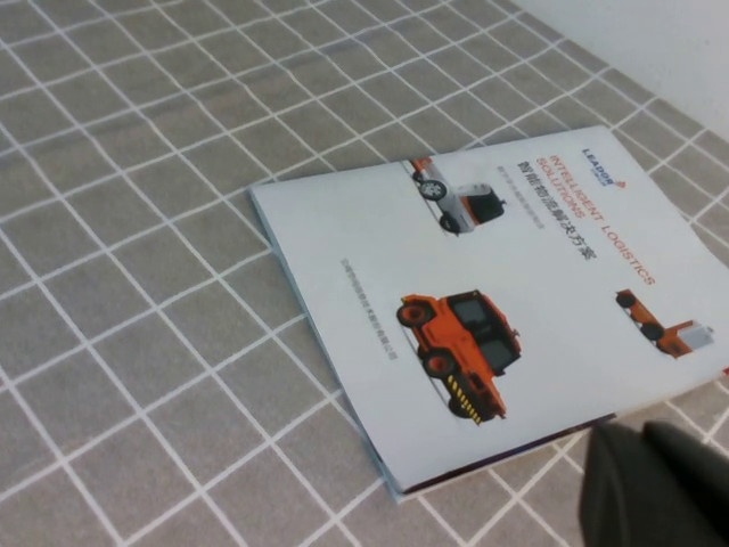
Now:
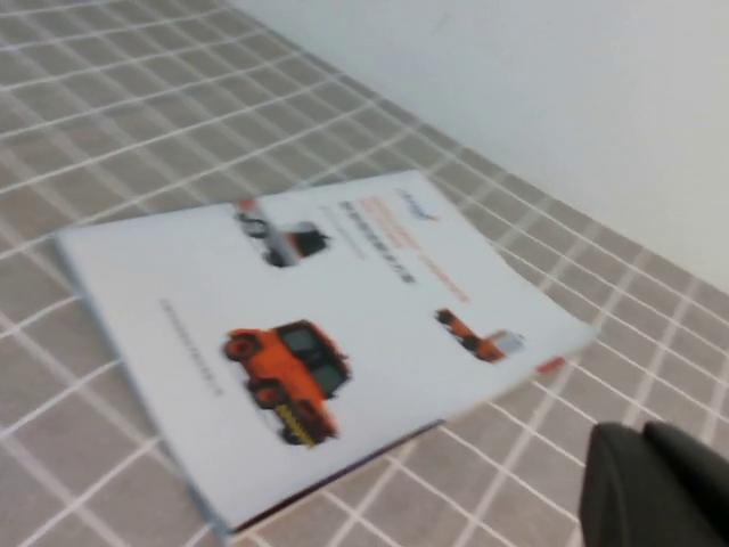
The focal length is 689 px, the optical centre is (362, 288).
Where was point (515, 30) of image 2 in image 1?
out of view
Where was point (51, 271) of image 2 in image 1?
[249, 223]
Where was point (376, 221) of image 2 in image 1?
[561, 187]
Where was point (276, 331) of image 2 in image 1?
[447, 299]
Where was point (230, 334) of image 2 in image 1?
[404, 299]
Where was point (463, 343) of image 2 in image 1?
[643, 331]
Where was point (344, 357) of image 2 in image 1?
[516, 333]
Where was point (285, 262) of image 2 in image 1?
[459, 228]
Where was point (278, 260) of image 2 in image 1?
[452, 225]
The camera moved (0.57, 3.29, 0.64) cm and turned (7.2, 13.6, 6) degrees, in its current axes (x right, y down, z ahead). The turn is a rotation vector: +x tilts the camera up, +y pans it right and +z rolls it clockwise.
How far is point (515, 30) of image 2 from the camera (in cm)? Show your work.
Same point in image 1: out of view, so can't triangulate
Depth: about 58.9 cm
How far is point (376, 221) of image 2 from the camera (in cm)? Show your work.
Same point in image 1: (561, 187)
Lens distortion: small
With the camera's turn undone = (561, 187) rotated by (-7.2, -13.6, -6) degrees = (385, 266)
Shift in y = 266 - 221 = 45 px
Pixels from centre = 266 - 288 = -22 px
Depth = (focal length * move down - pixels from centre * move ahead) / shift = (689 * 3.29 - (-22) * 0.64) / 45 = (2266.81 - (-14.08)) / 45 = 2280.89 / 45 = 50.7 cm
